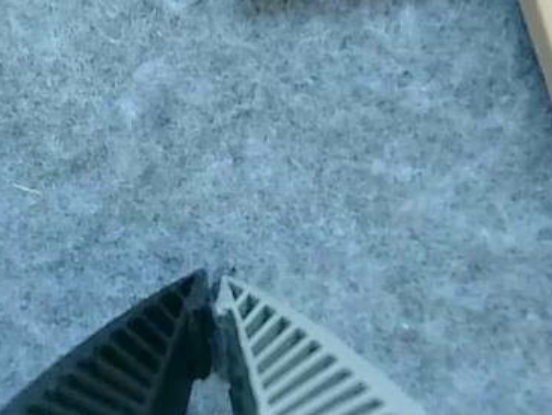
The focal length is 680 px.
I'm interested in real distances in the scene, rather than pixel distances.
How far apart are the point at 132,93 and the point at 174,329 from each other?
0.050m

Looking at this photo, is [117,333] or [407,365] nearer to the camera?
[117,333]

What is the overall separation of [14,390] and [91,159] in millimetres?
48

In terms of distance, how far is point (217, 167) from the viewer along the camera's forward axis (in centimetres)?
13.3

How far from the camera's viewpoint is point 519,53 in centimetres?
13.1

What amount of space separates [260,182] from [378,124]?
0.025m

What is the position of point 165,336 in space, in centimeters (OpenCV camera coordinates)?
(-1.8, 2.1, 10.9)

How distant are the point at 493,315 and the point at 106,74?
88mm

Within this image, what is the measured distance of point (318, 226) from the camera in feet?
0.432

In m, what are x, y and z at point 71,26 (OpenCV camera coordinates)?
(-0.041, -0.037, 0.136)

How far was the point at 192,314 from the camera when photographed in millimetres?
116

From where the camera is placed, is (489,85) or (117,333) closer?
(117,333)

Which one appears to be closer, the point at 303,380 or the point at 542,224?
the point at 303,380

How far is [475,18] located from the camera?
0.132 m

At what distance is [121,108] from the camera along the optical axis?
0.442 ft

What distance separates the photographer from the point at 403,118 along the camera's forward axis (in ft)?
0.432

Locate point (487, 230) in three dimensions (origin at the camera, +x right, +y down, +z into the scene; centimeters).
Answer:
(3.9, 0.4, 13.0)

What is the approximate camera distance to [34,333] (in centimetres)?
13.3

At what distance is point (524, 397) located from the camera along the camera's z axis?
12.8 centimetres

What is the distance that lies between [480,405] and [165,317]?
6.0cm

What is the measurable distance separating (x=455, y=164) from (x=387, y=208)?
0.049 feet
